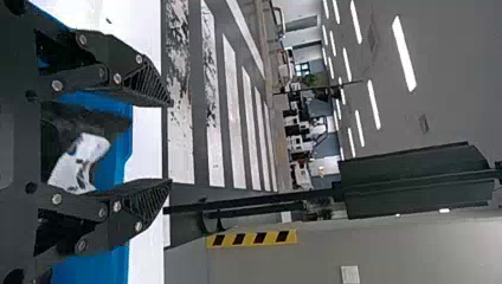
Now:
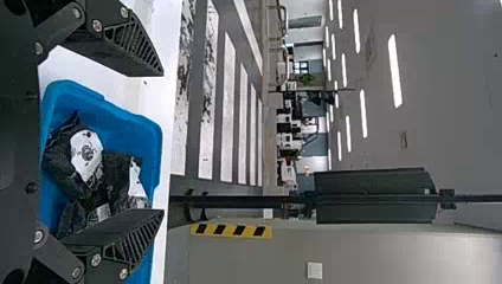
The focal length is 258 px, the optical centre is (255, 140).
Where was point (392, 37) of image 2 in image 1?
[396, 19]
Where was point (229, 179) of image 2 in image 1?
[242, 185]
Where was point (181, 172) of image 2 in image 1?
[190, 180]
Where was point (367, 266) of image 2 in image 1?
[410, 264]
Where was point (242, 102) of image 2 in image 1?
[247, 105]
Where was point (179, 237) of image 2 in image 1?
[194, 252]
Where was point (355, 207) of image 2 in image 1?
[393, 195]
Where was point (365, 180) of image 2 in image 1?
[399, 163]
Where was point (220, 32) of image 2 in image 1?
[217, 35]
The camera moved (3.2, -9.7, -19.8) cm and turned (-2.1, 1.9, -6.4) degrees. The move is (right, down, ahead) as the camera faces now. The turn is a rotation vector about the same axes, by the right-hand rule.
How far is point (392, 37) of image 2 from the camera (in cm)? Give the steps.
In image 1: (396, 19)
Lens distortion: small
With the camera's turn undone = (396, 19) rotated by (2.1, -1.9, 6.4) degrees = (400, 26)
Parallax in y = 26 - 37 = -11 px
Pixels from centre = 26 - 140 = -114 px
Depth = (focal length * move down - pixels from centre * move ahead) / parallax = (258 * (-9.7) - (-114) * (-19.8)) / (-11) = (-2502.6 - 2257.2) / (-11) = -4759.8 / (-11) = 432.7 cm
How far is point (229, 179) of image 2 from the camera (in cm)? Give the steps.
In image 1: (242, 185)
Lens distortion: small
With the camera's turn undone = (242, 185) rotated by (2.1, -1.9, 6.4) degrees = (229, 173)
Parallax in y = 173 - 179 = -6 px, too small to triangulate
Depth ~ 380.0 cm
